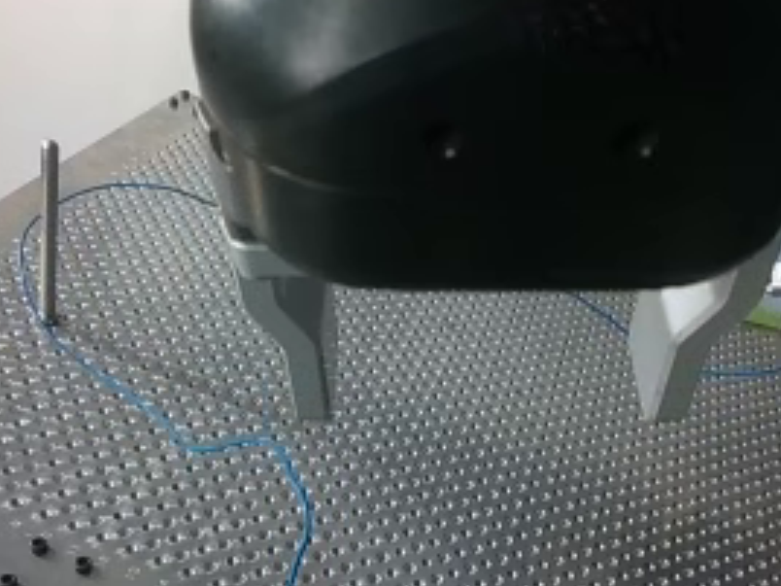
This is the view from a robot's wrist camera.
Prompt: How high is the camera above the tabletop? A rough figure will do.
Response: 47 centimeters.

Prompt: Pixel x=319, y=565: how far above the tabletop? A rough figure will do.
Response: 0 centimeters.

